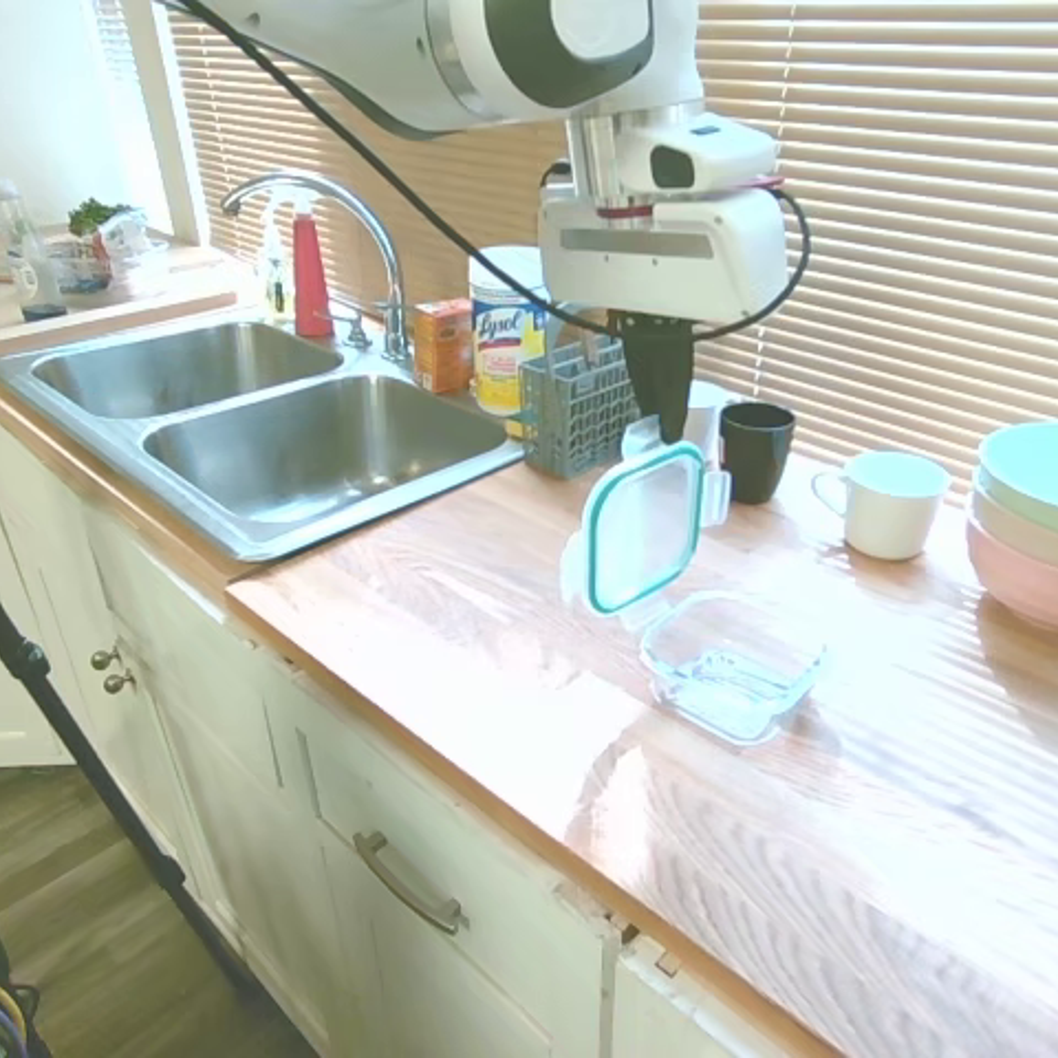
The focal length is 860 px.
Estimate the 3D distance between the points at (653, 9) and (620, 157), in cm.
7.7
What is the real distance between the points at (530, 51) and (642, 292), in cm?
18.2
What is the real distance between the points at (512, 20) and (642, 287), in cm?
19.3
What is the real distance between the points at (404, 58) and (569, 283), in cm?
19.8
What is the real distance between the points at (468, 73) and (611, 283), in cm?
18.2
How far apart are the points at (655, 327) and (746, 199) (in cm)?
11.6
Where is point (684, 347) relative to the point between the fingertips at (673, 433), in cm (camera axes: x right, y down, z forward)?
0.2, -5.4, -4.4
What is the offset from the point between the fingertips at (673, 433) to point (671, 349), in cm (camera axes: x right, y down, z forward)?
-0.8, -5.1, -5.2
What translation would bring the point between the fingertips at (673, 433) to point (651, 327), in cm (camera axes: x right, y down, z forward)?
-2.0, -6.7, -4.6
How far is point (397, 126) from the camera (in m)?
0.52
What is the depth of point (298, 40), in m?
0.46
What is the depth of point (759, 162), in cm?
48.8
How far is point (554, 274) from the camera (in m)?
0.63
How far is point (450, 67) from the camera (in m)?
0.44
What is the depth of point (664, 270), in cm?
54.4
